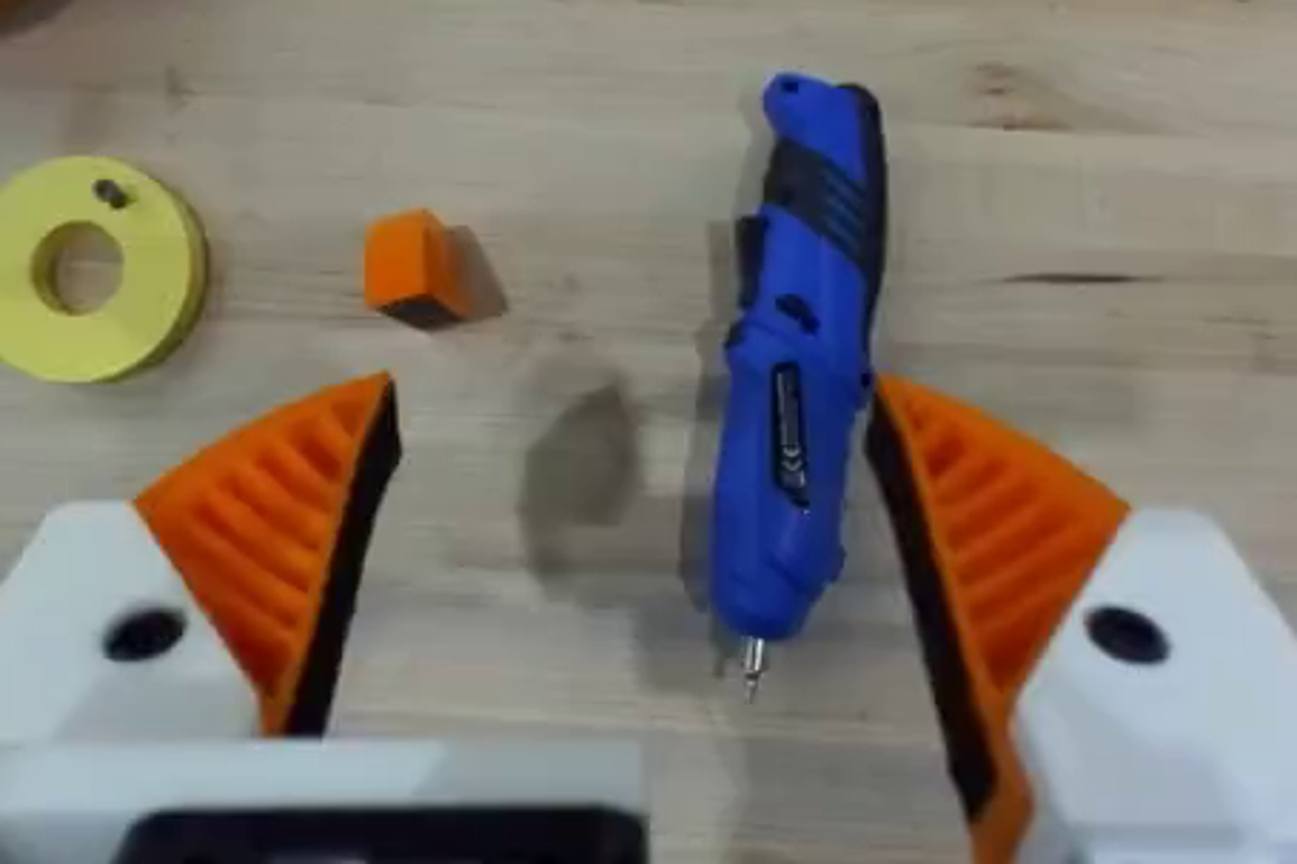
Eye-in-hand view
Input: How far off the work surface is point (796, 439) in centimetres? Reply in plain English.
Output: It's 4.8 centimetres up.
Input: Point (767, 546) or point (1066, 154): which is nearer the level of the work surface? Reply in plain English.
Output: It's point (1066, 154).
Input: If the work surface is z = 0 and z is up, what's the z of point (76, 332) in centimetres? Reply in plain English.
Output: It's 1.6 centimetres up.
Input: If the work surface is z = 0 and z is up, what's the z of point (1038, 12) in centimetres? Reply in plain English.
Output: It's 0.0 centimetres up.
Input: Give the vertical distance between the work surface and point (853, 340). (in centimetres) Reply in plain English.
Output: It's 4.0 centimetres up.
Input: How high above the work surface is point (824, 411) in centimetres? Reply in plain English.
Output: It's 4.2 centimetres up.
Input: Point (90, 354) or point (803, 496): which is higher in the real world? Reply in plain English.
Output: It's point (803, 496).
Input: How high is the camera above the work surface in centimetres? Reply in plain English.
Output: It's 41.9 centimetres up.
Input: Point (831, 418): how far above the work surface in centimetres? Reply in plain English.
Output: It's 4.0 centimetres up.
